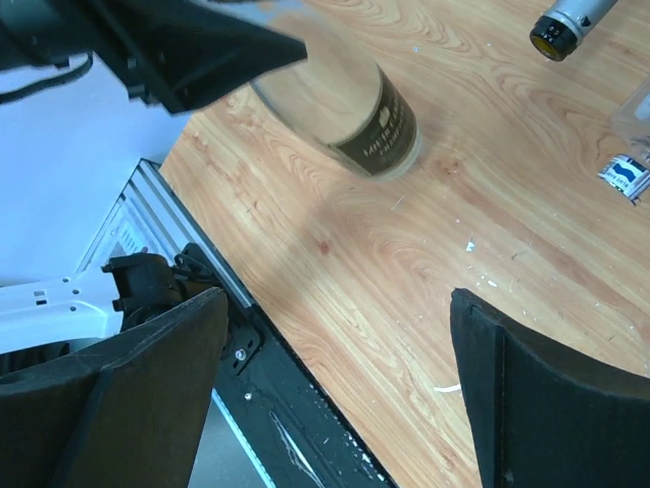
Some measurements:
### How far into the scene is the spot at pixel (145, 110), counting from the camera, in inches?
Roughly 27.9 inches.

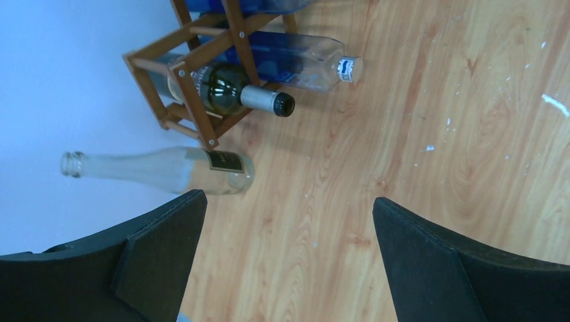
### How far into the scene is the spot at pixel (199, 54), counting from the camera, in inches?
Roughly 14.2 inches.

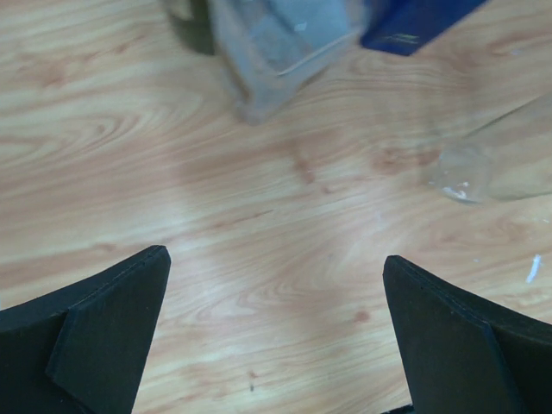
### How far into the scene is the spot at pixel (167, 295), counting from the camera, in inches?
Roughly 14.7 inches.

